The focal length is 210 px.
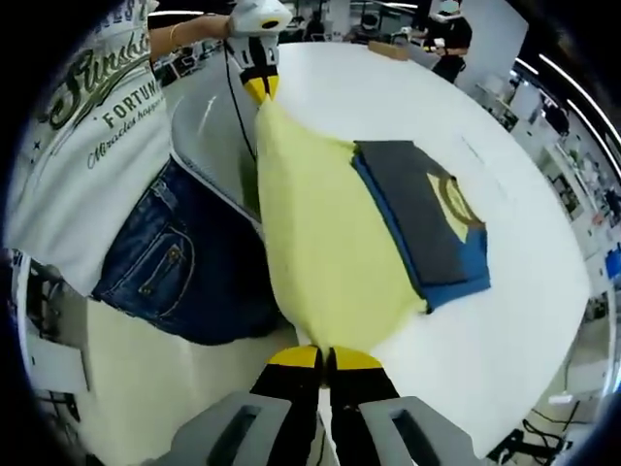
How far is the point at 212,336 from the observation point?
0.276 metres

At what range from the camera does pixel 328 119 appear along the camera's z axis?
408 millimetres

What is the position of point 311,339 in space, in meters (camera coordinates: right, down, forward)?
(-0.005, 0.053, 0.115)

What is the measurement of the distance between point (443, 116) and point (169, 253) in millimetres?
797

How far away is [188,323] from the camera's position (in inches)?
8.95

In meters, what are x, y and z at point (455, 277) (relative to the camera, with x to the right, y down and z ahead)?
(0.202, 0.041, 0.260)

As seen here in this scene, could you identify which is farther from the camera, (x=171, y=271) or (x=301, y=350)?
(x=171, y=271)

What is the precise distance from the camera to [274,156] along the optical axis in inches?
6.23

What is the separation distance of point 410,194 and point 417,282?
15.1cm

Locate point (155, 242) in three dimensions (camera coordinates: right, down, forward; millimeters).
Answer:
(-160, -7, 153)

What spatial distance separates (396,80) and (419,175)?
66.2 centimetres

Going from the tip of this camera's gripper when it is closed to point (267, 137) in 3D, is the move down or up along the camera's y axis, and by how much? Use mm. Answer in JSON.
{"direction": "up", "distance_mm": 159}

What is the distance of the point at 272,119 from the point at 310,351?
0.674ft

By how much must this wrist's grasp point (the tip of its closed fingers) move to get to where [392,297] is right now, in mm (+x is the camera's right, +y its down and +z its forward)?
(81, 6, 120)

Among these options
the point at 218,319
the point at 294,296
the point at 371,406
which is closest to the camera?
the point at 371,406

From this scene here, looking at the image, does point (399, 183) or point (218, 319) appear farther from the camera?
point (399, 183)

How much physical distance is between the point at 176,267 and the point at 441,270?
34.2cm

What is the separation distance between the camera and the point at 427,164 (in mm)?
357

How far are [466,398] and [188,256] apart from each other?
1.387ft

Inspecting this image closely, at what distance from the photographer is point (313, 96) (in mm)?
466

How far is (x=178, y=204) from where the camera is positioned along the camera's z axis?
0.165 metres

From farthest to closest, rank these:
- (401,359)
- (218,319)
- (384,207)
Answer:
1. (384,207)
2. (218,319)
3. (401,359)

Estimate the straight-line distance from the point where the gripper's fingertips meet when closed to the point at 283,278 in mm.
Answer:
51

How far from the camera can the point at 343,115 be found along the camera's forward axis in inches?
16.63

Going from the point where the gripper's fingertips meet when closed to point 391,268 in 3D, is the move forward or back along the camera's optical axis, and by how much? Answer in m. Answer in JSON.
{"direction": "forward", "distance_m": 0.135}

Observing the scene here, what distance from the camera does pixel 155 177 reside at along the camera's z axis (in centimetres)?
14.3

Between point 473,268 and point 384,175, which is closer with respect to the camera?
point 473,268
